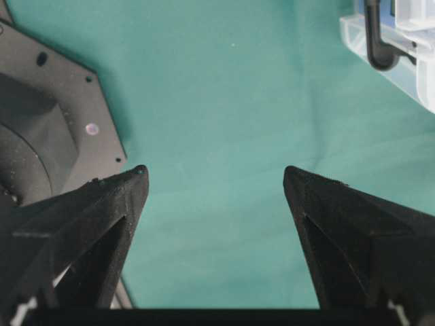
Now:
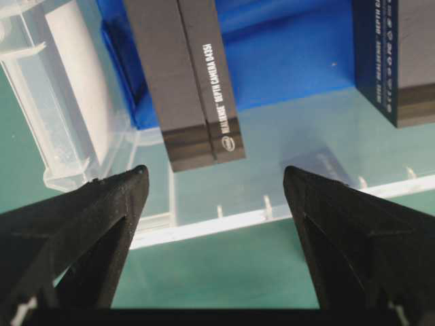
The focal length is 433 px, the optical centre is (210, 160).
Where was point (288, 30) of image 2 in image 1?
out of view
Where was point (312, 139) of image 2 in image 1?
out of view
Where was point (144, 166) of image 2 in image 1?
on the gripper
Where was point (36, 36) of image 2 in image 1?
out of view
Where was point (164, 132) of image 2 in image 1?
out of view
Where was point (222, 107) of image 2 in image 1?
out of view
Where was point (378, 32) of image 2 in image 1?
out of view
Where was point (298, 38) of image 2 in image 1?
out of view
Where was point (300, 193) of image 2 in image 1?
on the gripper
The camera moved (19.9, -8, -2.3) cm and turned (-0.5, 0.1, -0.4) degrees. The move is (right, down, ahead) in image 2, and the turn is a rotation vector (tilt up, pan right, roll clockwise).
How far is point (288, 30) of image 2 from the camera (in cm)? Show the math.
Same point in image 1: out of view, so can't triangulate
Estimated depth ≈ 35.1 cm
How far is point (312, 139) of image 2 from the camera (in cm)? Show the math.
Same point in image 1: out of view, so can't triangulate
Estimated depth ≈ 33.1 cm
